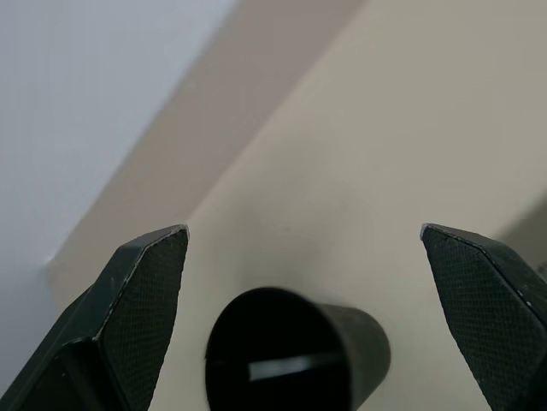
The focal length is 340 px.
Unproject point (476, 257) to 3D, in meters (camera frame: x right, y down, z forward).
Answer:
(0.046, 0.011, 0.075)

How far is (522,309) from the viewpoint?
0.061 metres

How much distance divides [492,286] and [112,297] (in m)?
0.075

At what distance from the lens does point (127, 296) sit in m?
0.064

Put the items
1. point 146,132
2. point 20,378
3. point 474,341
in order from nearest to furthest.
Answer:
point 20,378, point 474,341, point 146,132

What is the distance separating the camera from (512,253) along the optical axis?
2.90 inches

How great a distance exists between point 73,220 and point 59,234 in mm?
38

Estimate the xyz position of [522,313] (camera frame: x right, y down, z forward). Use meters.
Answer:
(0.046, 0.020, 0.061)

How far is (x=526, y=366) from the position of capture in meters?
0.060

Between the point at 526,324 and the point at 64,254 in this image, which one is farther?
the point at 64,254

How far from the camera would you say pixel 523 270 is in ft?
0.223

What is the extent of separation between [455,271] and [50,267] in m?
0.636

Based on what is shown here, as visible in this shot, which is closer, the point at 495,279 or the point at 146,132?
the point at 495,279

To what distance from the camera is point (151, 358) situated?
73 mm

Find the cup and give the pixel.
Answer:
(294, 351)

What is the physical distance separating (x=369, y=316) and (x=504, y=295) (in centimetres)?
18.3

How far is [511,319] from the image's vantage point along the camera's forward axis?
0.064 meters

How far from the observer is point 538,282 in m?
0.065
